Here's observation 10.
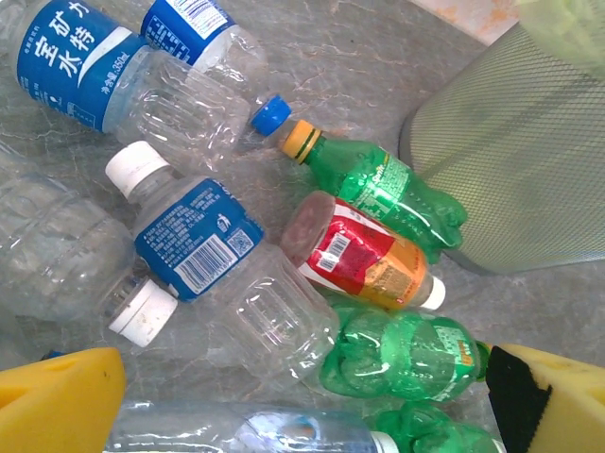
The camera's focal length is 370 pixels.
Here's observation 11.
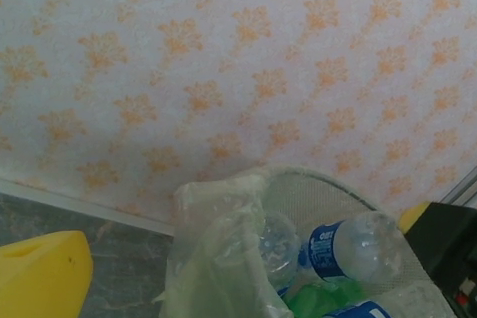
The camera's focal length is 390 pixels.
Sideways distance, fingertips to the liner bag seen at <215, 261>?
0.049 meters left
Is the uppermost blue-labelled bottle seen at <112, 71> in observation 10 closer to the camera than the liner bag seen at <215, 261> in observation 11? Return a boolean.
true
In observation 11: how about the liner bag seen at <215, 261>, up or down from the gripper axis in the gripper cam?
down
